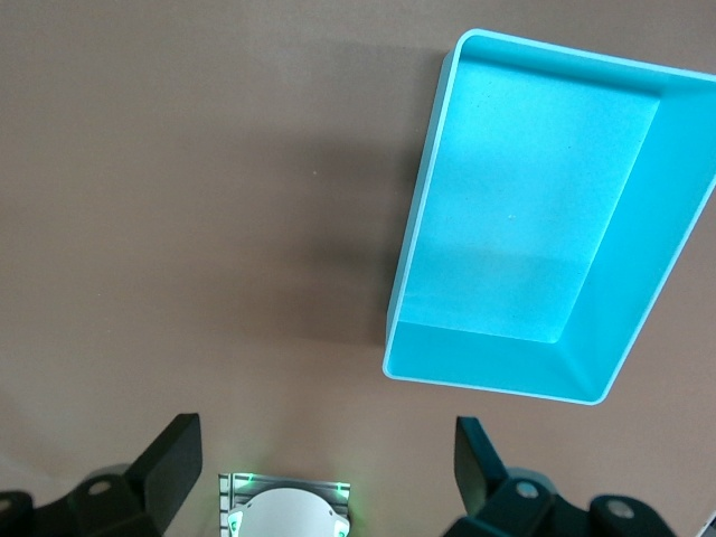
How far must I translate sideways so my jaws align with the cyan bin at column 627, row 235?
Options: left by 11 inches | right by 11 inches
right by 11 inches

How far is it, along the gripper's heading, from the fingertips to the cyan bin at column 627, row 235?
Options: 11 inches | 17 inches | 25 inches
11 inches

